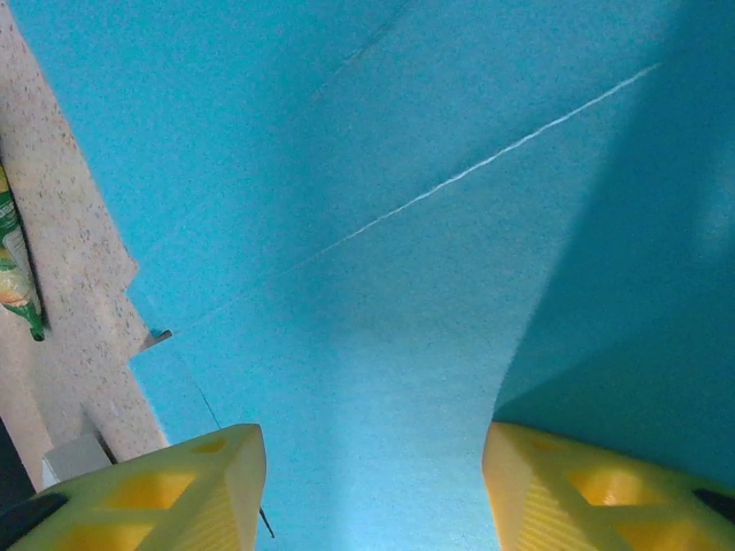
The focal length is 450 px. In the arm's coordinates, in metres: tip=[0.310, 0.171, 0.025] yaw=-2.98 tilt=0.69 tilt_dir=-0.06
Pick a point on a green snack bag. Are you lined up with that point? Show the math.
Green snack bag: pixel (18, 295)
Spot straight below the gripper: (417, 412)
Error right in the image ≈ -0.274 m
Error up in the image ≈ -0.028 m, after correcting for the viewing angle (in raw pixels, the point is above the landing spot)
Image right, in the arm's axes = (cos(yaw), sin(yaw)) = (cos(-2.98), sin(-2.98)) = (-0.987, -0.161)
Image up, in the arm's axes = (-sin(yaw), cos(yaw)) = (0.161, -0.987)
Move = error right * image right + error up * image up = -0.274 * (-0.987, -0.161) + (-0.028) * (0.161, -0.987) = (0.266, 0.072) m
New position = tip + move = (0.310, 0.171) + (0.266, 0.072) = (0.576, 0.243) m
Distance to move = sqrt(0.266^2 + 0.072^2) = 0.276 m
Lined up (within 0.02 m)? 0.276 >= 0.02, so no
